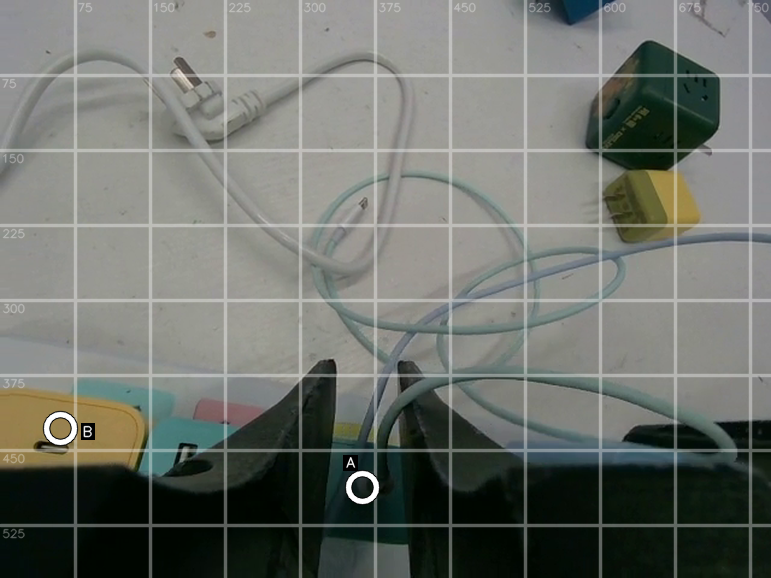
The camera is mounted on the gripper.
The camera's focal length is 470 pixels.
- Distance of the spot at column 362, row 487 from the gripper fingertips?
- Around 37 mm.
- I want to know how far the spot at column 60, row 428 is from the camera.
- Around 143 mm.
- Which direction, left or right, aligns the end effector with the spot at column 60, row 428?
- Left.
